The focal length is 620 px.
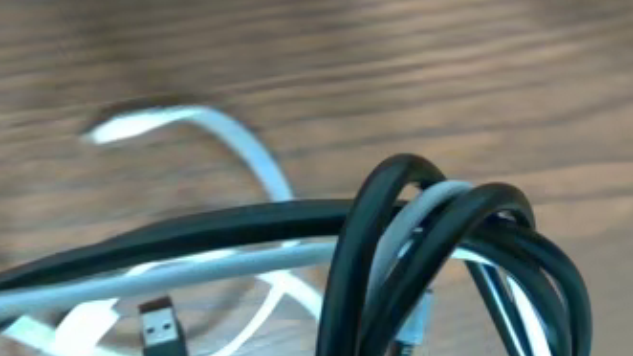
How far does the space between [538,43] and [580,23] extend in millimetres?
22

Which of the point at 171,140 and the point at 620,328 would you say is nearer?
the point at 171,140

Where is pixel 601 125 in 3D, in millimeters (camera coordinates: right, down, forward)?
(121, -22, 268)

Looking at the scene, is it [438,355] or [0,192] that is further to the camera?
[438,355]

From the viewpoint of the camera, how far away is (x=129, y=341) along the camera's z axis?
221 millimetres

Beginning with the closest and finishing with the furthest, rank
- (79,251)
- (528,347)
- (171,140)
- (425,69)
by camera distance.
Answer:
(528,347), (79,251), (171,140), (425,69)

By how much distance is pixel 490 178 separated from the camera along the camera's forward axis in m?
0.26

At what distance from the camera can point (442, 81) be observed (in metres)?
0.25

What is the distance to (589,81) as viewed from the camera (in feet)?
0.88

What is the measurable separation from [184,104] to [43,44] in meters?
0.05

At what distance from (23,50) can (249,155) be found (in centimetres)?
8.7

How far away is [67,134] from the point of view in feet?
0.72

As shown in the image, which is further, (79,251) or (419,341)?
(419,341)

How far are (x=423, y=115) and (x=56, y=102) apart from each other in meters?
0.14

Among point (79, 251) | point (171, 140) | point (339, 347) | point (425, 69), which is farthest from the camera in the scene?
point (425, 69)

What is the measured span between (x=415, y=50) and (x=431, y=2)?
0.02m

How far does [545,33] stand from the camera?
10.42 inches

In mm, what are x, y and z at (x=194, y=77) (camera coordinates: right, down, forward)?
(-45, -37, 232)

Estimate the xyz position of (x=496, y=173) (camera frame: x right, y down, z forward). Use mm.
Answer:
(73, -2, 256)

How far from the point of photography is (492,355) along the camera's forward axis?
0.826 feet

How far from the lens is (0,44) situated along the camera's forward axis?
21.8 cm

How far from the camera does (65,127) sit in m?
0.22

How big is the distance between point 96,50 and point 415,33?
0.12m
